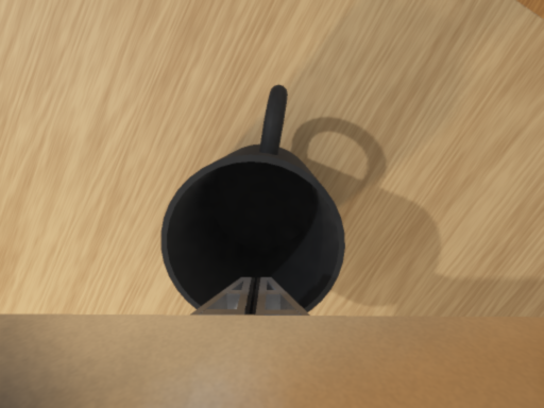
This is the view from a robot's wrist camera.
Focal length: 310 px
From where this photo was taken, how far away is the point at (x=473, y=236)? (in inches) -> The depth is 10.1 in.
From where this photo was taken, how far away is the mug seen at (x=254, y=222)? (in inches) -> The depth is 10.0 in.
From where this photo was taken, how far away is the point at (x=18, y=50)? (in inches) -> The depth is 9.0 in.
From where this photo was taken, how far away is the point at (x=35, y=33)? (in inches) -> The depth is 8.9 in.
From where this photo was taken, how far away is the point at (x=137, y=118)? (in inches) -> The depth is 9.4 in.
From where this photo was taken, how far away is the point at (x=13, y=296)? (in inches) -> The depth is 10.9 in.
